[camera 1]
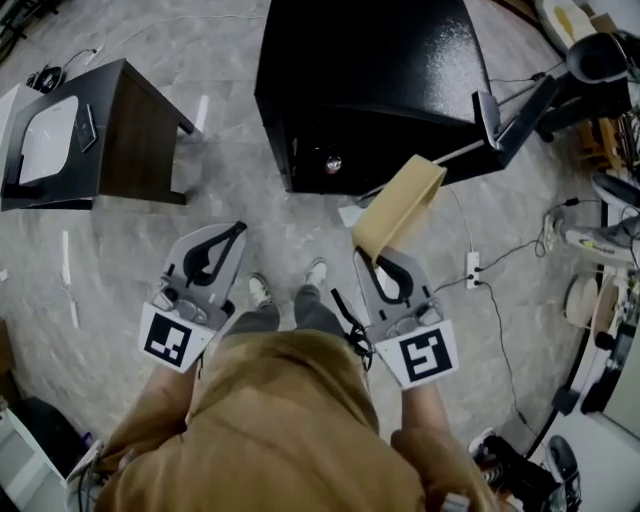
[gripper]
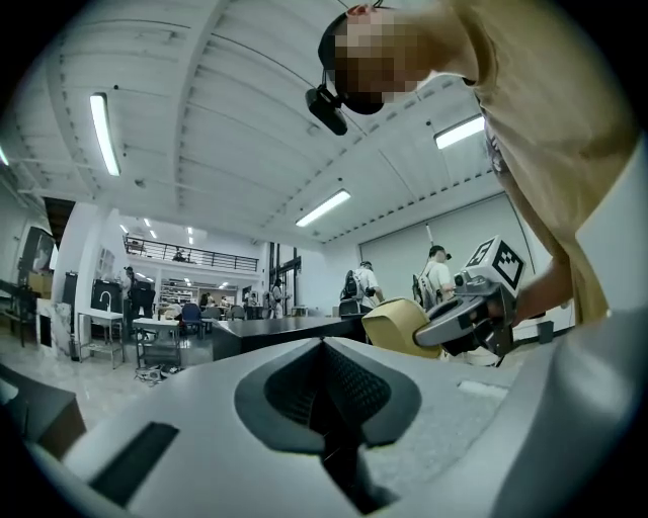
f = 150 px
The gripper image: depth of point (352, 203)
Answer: 2.87 m.
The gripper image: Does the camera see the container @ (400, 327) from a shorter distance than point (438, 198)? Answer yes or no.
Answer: Yes.
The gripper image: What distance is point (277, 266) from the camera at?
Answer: 4.87 m.
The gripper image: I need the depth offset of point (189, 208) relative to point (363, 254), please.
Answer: -1.46 m.
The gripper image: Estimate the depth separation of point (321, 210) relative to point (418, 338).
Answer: 2.22 m.
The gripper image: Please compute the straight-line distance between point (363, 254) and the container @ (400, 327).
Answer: 3.84 m.
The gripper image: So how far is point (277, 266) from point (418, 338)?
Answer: 4.94 m.
